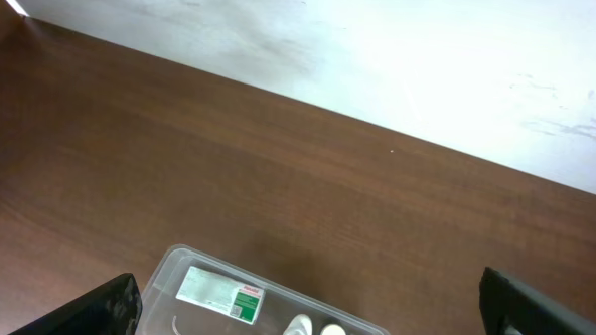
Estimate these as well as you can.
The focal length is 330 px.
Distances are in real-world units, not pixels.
Question: how far pixel x=249, y=97 from pixel x=575, y=209
Answer: 648 mm

Question: Give me the depth of pixel x=357, y=28.
Answer: 488 mm

Question: distance camera pixel x=249, y=97
Answer: 695 mm

